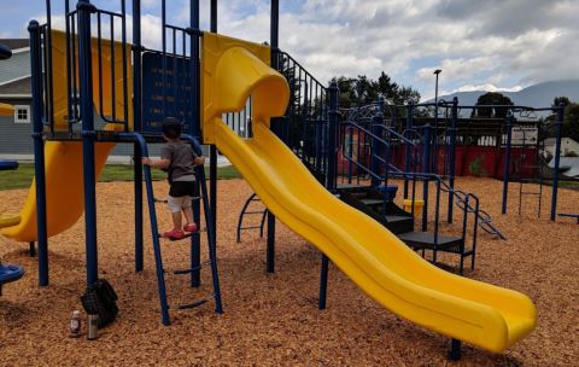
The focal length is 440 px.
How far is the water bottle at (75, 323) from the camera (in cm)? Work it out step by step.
Edges: (75, 310), (75, 337)
Actual size: about 22.1 cm
Apparent size = 337 - 310 = 27 px
Depth = focal length * actual size / apparent size = 440 * 22.1 / 27 = 360.1 cm
